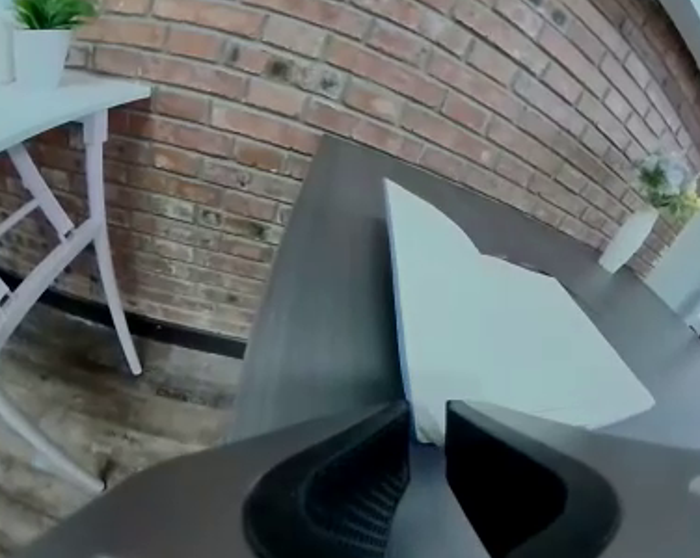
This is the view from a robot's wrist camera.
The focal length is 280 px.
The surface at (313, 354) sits 153 mm from the camera.
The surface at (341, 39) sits 416 mm from the camera.
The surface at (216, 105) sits 481 mm from the camera.
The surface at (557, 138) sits 499 mm from the camera.
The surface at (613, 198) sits 581 mm from the camera.
